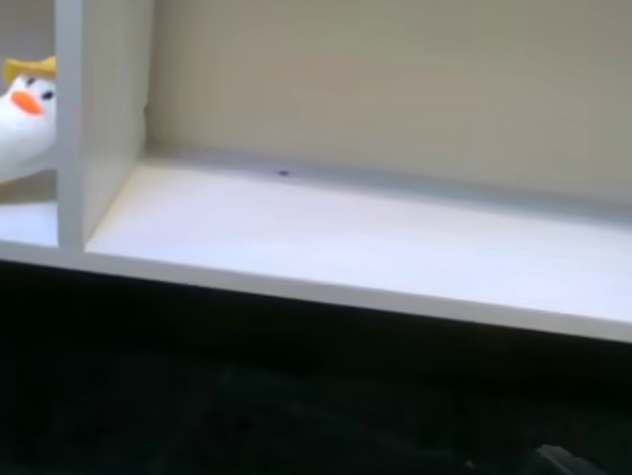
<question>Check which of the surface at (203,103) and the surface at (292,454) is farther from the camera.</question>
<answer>surface at (203,103)</answer>
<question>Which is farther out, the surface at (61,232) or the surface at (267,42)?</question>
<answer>surface at (267,42)</answer>
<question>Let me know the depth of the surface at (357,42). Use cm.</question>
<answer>45.9</answer>
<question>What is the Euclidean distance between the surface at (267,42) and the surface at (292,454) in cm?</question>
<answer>30.1</answer>
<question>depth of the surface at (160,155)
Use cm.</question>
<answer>45.1</answer>
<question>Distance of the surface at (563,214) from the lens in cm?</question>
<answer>49.1</answer>
